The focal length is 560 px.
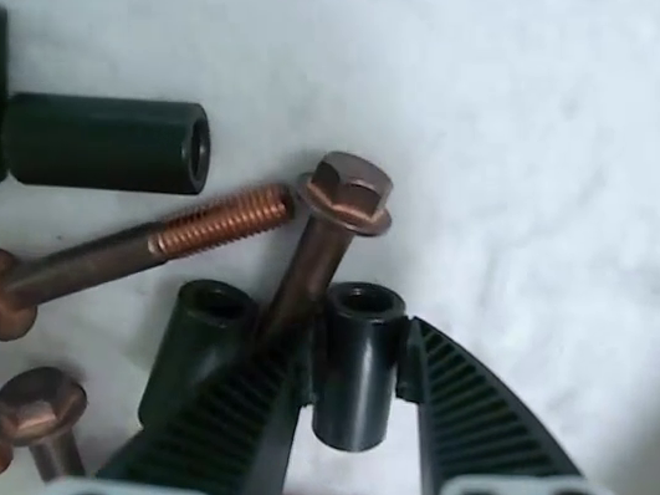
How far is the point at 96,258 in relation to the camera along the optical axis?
11.7 centimetres

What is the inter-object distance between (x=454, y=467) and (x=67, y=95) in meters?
0.10

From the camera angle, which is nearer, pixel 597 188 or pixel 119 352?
pixel 597 188

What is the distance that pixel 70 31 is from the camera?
0.11 metres

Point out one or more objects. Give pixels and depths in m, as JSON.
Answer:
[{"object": "leaning bolt", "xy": [310, 261], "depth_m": 0.115}, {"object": "sleeve", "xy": [359, 379], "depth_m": 0.117}]

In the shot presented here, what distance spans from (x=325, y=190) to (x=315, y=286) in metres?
0.02

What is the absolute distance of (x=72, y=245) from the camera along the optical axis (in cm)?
12.5

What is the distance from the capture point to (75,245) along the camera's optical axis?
4.93 inches

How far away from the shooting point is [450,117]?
0.11 m

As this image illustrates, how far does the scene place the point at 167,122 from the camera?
0.331 feet

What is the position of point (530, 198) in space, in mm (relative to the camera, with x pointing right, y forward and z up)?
(41, 113, 10)

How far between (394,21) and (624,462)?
123 mm

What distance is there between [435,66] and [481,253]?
41 mm

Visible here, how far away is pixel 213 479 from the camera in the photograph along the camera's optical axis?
8.4 centimetres

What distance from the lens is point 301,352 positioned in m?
0.12

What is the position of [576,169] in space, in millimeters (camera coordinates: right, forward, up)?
(49, 110, 16)

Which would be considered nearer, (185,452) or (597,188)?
(185,452)
